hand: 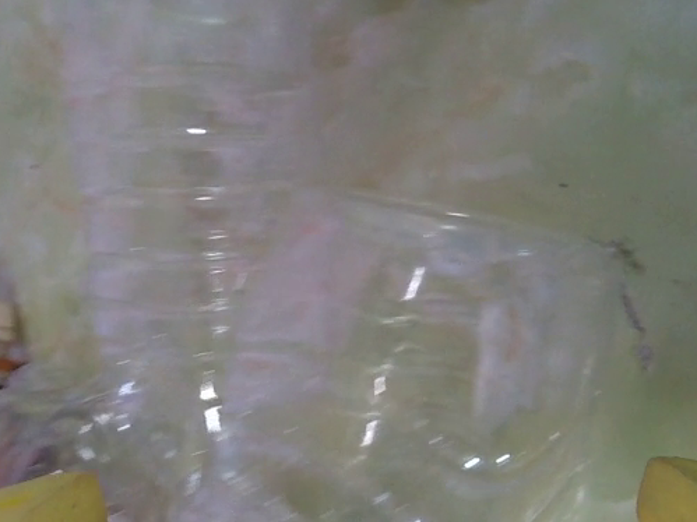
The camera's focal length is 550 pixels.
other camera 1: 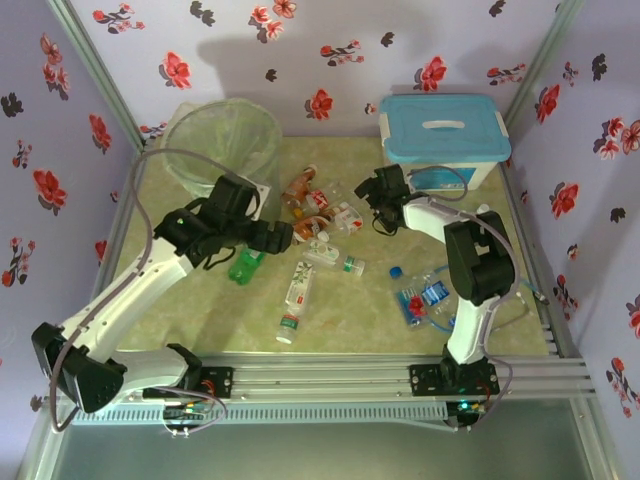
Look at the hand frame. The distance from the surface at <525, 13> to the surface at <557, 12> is 0.7 cm.
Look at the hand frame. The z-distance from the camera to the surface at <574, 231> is 11.5 cm.
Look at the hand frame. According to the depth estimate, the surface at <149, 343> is 19.3 cm from the camera.
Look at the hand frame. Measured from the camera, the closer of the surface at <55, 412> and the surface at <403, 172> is the surface at <403, 172>.
